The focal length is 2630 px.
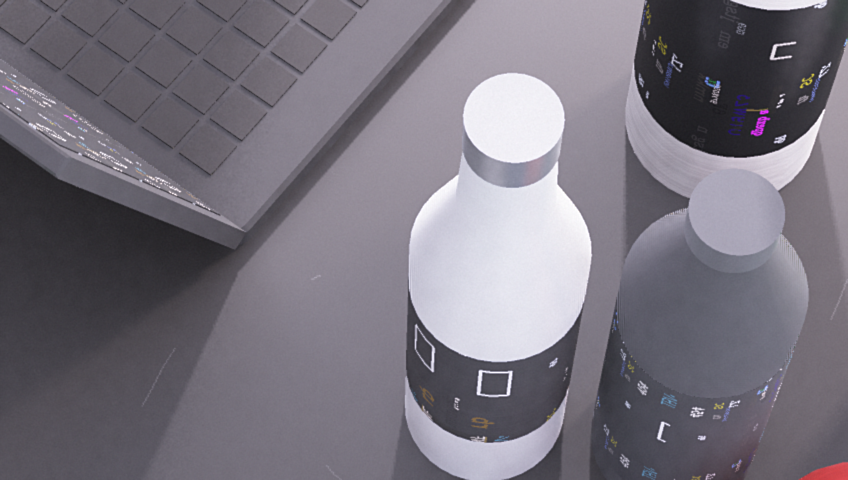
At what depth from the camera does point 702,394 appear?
86.8cm

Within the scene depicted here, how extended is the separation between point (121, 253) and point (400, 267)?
108mm

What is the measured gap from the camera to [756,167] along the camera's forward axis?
1.002m

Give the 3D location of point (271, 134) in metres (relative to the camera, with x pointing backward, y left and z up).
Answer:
(-1.026, 0.059, 0.041)

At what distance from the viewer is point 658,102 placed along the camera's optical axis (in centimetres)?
98.6

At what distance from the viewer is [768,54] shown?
922 mm

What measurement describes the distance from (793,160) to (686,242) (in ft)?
0.638

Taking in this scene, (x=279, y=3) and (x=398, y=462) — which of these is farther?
(x=279, y=3)

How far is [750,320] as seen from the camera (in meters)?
0.840

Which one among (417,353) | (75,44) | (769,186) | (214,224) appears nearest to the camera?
(769,186)

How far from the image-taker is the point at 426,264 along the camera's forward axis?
33.58 inches

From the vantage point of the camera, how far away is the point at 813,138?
1020mm

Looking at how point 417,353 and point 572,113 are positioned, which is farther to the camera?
point 572,113

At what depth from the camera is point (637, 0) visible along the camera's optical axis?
1.068 metres

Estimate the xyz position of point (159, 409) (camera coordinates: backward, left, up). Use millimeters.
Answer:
(-988, 99, -64)

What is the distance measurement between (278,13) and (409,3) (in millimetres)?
53

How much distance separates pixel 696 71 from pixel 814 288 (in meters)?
0.117
